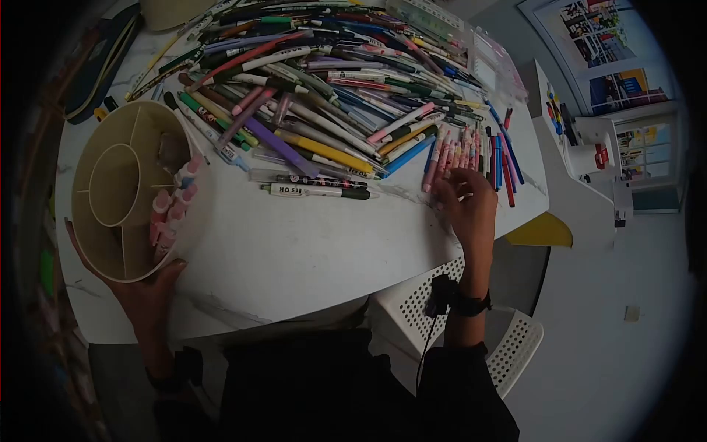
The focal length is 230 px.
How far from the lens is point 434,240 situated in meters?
0.330

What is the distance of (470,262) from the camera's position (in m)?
0.277

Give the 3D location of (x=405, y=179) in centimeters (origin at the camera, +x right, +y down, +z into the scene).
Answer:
(6.6, -5.8, 31.2)

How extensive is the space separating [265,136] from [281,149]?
24 millimetres

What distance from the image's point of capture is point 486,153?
15.13 inches

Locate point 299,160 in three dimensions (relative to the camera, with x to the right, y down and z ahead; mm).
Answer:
(-64, -64, 233)

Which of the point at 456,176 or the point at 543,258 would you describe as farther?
the point at 543,258

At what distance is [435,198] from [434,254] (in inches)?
3.39

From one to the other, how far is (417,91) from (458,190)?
174 millimetres

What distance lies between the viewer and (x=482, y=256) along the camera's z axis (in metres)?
0.268

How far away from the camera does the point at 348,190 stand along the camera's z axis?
0.269 meters

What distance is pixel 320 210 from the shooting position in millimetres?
263

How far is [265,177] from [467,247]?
0.266 meters

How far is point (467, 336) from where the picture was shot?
295mm

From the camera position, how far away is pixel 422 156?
0.324 metres

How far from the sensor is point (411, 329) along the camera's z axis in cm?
66.5

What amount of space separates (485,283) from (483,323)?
0.083m

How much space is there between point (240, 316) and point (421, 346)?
0.679m

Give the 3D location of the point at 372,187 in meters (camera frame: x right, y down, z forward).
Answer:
(0.018, -0.043, 0.291)
